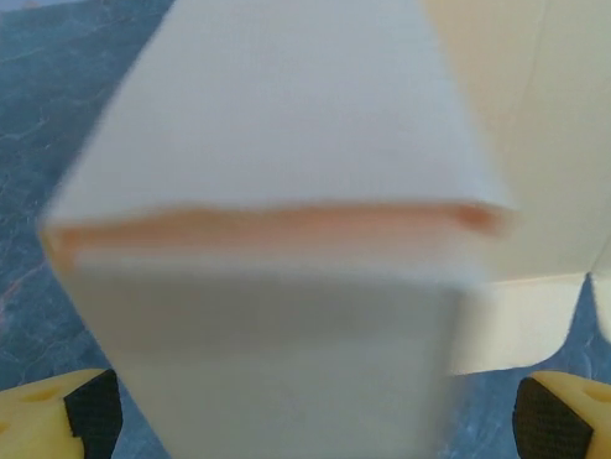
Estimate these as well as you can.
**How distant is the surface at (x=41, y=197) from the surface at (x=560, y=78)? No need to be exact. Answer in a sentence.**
As the crow flies, the surface at (x=560, y=78) to the surface at (x=41, y=197) is 329mm.

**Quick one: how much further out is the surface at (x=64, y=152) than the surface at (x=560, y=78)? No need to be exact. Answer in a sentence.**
The front-to-back separation from the surface at (x=560, y=78) back to the surface at (x=64, y=152) is 222mm.

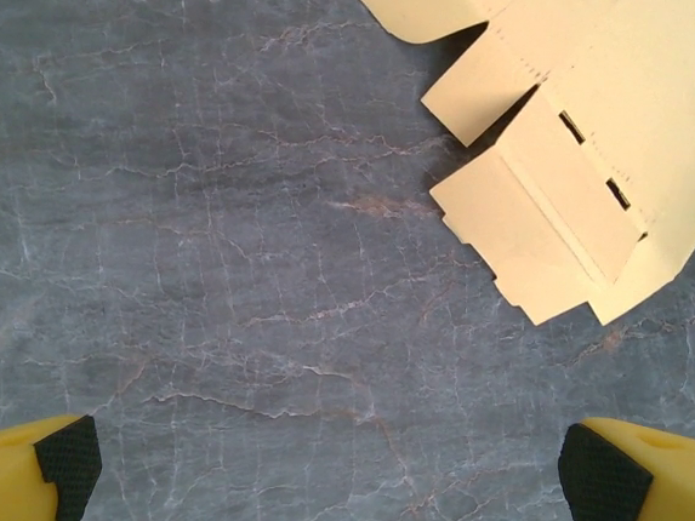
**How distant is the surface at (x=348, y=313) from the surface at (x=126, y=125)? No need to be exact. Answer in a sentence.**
As the crow flies, the surface at (x=126, y=125) to the surface at (x=348, y=313) is 131mm.

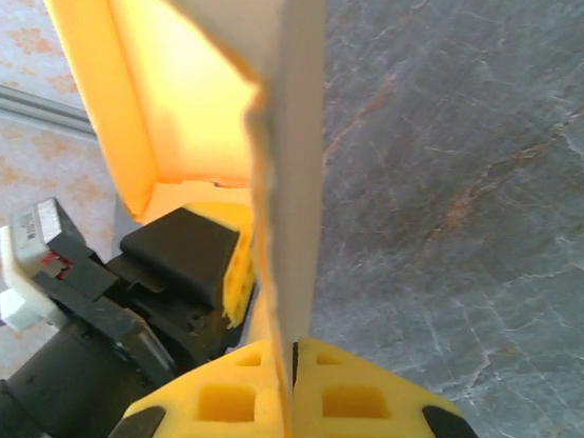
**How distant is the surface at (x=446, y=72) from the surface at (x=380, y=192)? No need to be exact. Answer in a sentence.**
As the crow flies, the surface at (x=380, y=192) to the surface at (x=446, y=72) is 81mm.

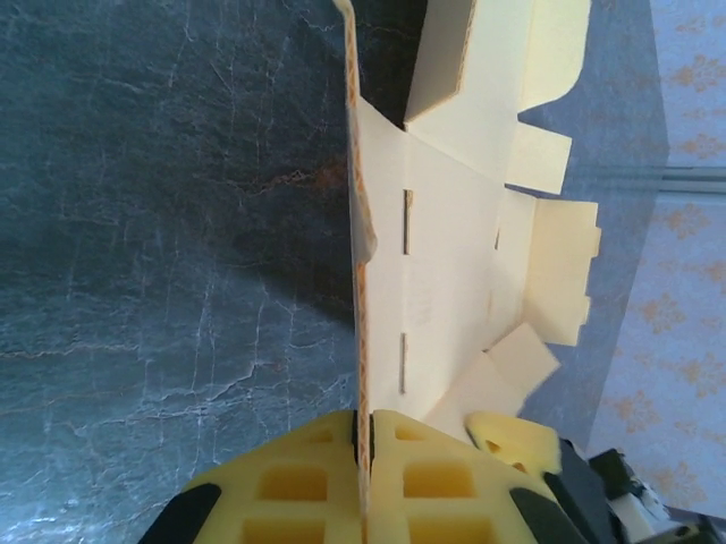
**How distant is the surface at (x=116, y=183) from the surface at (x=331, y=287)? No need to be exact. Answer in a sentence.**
As the crow flies, the surface at (x=331, y=287) to the surface at (x=116, y=183) is 86mm.

